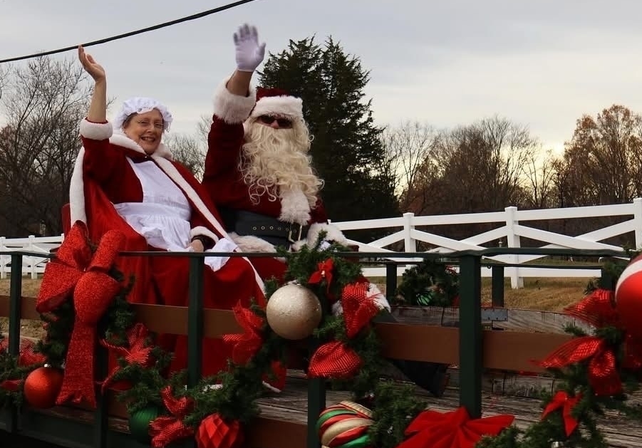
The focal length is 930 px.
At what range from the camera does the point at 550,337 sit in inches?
81.1

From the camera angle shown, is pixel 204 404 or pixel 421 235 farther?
pixel 421 235

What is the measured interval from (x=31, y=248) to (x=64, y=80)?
22.1 metres

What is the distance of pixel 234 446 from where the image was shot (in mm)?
2759

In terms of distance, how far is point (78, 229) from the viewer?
11.5ft

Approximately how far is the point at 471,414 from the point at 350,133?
962 inches

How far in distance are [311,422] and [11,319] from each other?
1734 millimetres

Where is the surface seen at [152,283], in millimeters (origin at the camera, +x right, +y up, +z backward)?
(-725, -254, -3998)

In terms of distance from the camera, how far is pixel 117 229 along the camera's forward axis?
12.9ft

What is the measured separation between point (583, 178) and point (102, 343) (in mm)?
33208

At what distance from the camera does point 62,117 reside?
41.7m

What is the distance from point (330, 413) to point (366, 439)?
130 millimetres

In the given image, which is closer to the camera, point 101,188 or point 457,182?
point 101,188

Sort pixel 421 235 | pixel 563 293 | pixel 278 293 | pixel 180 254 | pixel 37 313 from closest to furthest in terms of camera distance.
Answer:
pixel 278 293
pixel 180 254
pixel 37 313
pixel 563 293
pixel 421 235

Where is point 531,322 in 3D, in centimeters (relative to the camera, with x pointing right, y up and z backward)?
(84, -39, -376)

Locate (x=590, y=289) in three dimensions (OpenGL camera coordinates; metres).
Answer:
(0.62, -0.15, -2.16)

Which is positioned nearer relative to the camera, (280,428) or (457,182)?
(280,428)

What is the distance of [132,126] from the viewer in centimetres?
481

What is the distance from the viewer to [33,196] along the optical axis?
40626mm

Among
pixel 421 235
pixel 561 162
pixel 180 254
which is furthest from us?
pixel 561 162

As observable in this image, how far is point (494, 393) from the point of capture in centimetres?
378

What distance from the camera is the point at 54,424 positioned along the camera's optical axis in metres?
3.62

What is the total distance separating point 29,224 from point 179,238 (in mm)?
38879
